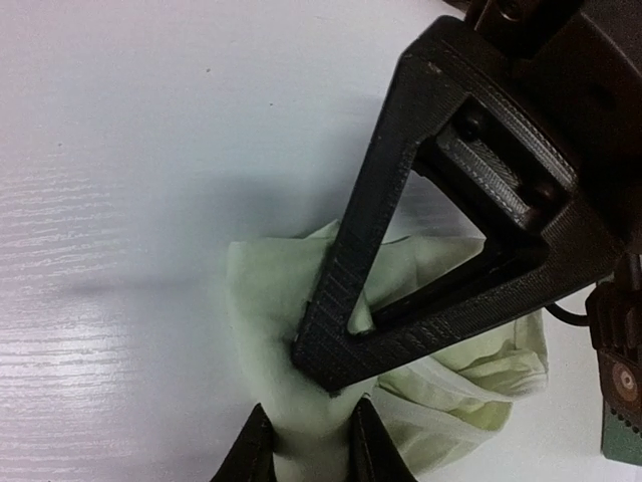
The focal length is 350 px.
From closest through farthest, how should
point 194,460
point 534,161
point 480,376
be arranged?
point 534,161 < point 194,460 < point 480,376

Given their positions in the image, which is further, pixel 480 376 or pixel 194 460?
pixel 480 376

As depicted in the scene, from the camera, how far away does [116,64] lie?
0.10 meters

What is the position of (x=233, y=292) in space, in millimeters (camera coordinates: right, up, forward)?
(-24, -15, 99)

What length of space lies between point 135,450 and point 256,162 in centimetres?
10.0

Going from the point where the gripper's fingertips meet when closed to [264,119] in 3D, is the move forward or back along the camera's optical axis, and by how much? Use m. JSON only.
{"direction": "forward", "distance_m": 0.024}

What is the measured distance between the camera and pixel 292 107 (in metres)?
0.12

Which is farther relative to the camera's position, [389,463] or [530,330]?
[530,330]

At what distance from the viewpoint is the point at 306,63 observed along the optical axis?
0.13 meters

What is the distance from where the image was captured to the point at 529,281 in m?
0.06

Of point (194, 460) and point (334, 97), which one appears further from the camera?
point (334, 97)

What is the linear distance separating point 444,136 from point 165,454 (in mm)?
113

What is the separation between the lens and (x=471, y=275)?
83mm

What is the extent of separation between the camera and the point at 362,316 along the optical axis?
8.6 cm

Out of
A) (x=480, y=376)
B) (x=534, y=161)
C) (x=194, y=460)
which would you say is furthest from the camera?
(x=480, y=376)

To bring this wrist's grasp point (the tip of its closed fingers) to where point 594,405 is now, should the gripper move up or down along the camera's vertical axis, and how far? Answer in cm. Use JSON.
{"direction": "down", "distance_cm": 9.5}

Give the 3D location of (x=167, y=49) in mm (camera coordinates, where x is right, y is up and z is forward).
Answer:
(-54, 70, 105)

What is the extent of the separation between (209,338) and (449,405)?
3.43 inches

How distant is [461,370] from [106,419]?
0.408 feet

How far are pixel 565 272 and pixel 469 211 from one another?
1.35 inches

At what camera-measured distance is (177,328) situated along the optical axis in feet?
0.30

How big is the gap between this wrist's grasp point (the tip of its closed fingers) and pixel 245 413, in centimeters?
2.1

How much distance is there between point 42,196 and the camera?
0.08 meters

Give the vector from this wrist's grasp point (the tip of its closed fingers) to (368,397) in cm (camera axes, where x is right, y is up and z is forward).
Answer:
(1.7, 0.6, 0.0)

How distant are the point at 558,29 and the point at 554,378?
219 mm

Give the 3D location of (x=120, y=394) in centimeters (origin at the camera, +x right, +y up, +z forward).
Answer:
(-5.5, -4.4, 8.2)

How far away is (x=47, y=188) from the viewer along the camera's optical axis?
8.1 centimetres
